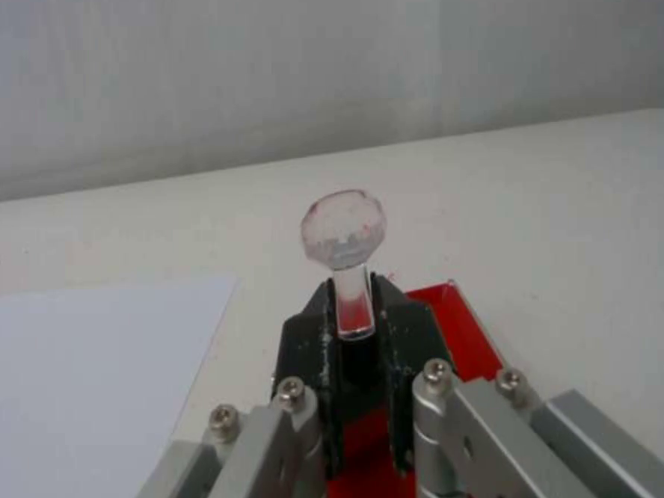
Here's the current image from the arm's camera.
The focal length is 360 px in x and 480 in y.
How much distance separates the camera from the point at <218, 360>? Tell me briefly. Roughly 221 mm from the viewpoint.
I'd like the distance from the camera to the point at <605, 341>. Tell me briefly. Somewhere near 197 mm.
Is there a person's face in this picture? No, there isn't.
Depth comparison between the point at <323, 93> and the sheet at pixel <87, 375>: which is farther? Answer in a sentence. The point at <323, 93> is farther.
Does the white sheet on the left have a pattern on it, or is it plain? It looks plain white, with no visible pattern.
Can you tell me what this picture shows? A gripper with black fingers and grey metal parts is holding a small clear object with a rounded end above a pale surface, with something red underneath and a white sheet to the left.
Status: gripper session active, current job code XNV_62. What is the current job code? XNV_62
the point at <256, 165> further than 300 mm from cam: yep
